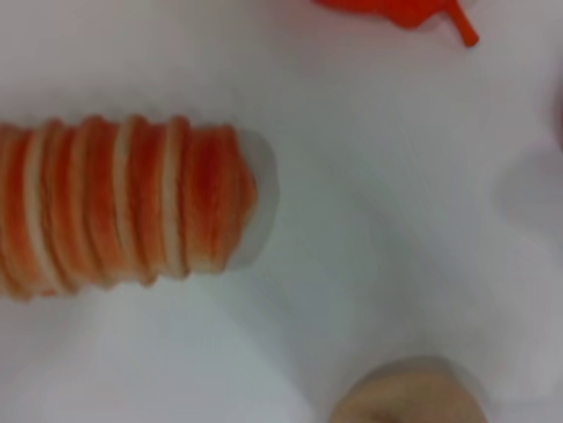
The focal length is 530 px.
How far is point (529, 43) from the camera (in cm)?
21.0
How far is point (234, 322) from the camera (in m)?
0.208
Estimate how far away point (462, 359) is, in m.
0.204
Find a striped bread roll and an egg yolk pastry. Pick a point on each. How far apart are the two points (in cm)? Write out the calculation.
Striped bread roll: at (124, 207), depth ≈ 17.4 cm
Egg yolk pastry: at (409, 395), depth ≈ 19.6 cm
Gap across the image ≈ 11.9 cm
Depth gap = 19.6 − 17.4 = 2.2 cm
Total distance = √(gap across the image² + depth gap²) = √(11.9² + 2.2²) = 12.1 cm
